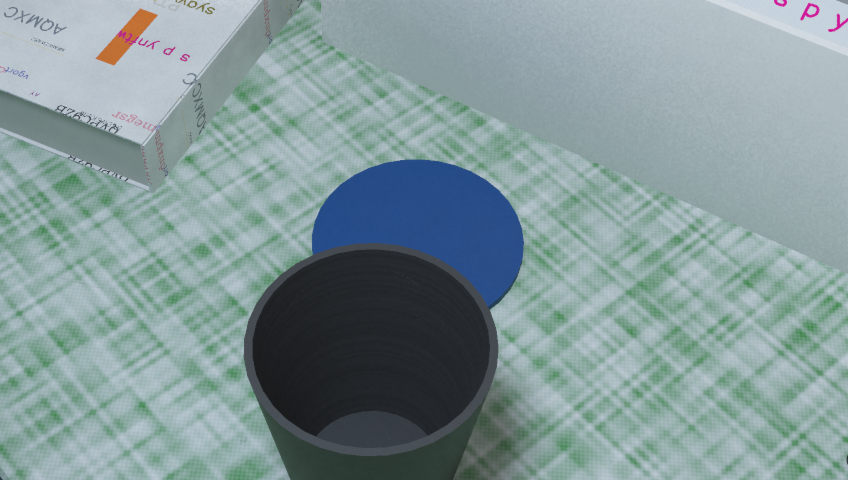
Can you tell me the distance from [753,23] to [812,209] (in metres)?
0.100

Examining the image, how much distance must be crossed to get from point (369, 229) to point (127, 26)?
0.518ft

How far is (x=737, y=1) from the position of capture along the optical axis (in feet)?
2.135

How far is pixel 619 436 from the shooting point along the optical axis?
56.5cm

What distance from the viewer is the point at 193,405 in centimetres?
56.8

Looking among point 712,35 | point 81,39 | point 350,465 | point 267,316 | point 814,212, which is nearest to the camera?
point 350,465

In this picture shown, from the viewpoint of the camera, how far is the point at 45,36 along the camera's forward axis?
0.652 m

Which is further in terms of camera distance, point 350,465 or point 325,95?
point 325,95

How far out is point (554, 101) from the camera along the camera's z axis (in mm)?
643

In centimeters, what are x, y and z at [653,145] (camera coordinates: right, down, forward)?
(10.6, -4.4, 62.9)

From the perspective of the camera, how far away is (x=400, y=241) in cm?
62.0

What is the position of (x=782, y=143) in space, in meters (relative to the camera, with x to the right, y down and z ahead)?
(0.154, -0.042, 0.586)

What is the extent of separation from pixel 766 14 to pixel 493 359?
26.8 cm

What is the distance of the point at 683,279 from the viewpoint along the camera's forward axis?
61.6 cm

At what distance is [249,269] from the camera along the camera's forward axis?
2.010 feet

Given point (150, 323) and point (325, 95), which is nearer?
point (150, 323)

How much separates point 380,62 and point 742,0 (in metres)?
0.181

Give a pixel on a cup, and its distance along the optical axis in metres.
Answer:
(371, 364), 0.544 metres
